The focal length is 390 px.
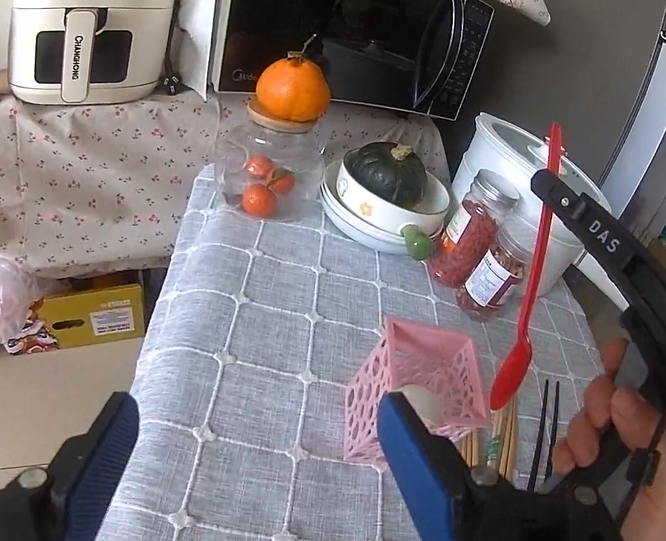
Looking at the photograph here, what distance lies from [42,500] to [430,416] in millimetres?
206

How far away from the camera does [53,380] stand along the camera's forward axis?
0.50 metres

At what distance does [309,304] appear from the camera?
38.3 cm

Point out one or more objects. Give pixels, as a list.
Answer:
- red spoon [512, 374]
- pink utensil basket [413, 387]

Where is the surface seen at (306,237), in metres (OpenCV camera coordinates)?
(-0.031, -0.039, 0.456)

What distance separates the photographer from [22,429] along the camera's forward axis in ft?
1.40

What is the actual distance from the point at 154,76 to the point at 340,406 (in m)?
0.48

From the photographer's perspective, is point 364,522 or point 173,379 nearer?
point 364,522

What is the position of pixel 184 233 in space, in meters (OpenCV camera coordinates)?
(-0.171, -0.045, 0.430)

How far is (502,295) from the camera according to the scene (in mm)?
419

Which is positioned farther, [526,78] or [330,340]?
[526,78]

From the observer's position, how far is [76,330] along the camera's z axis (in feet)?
1.76

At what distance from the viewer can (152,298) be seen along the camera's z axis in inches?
23.70

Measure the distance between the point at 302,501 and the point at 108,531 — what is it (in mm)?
138

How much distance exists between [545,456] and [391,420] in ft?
1.12

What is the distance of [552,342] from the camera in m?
0.47

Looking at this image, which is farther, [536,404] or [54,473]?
[536,404]

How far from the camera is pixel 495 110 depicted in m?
0.75
